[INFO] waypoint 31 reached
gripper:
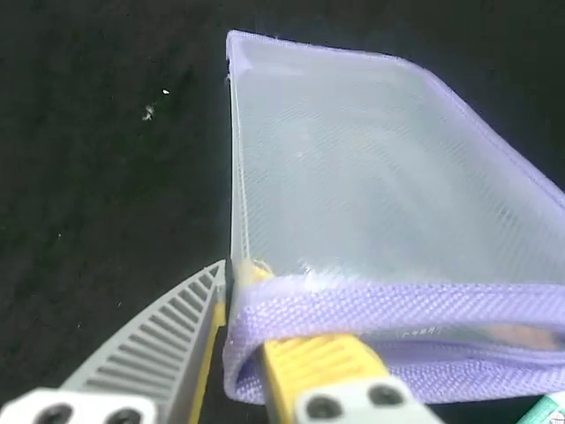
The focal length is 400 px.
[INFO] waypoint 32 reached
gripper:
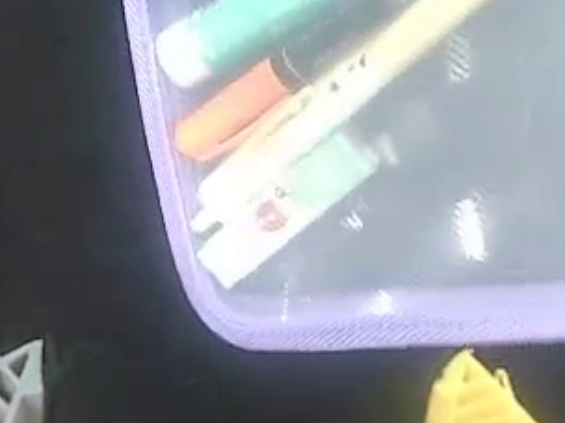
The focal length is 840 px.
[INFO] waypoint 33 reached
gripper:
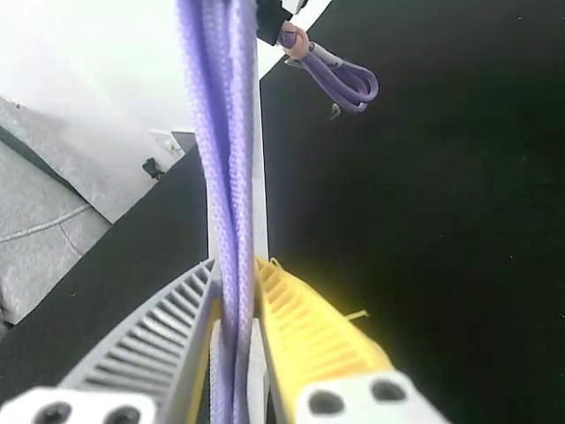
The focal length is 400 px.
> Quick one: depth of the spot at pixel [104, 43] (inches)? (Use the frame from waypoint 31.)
10.6 inches.
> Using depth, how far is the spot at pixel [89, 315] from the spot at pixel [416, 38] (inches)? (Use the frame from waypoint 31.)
11.5 inches.
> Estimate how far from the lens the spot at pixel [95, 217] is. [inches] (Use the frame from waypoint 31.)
10.3 inches.
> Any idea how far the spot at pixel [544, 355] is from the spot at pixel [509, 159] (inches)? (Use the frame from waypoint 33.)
6.0 inches.
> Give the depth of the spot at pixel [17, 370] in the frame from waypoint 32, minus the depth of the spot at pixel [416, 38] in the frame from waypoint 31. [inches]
-6.7 inches.
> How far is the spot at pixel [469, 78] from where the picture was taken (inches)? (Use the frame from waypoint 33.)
15.5 inches.
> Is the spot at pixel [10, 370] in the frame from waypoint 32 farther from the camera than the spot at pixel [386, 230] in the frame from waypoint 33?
No.
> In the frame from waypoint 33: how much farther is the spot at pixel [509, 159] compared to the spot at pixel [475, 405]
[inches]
3.9 inches.
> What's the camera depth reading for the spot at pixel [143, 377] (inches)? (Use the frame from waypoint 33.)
3.2 inches.
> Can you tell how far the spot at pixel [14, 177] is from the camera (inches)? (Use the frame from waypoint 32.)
9.1 inches.
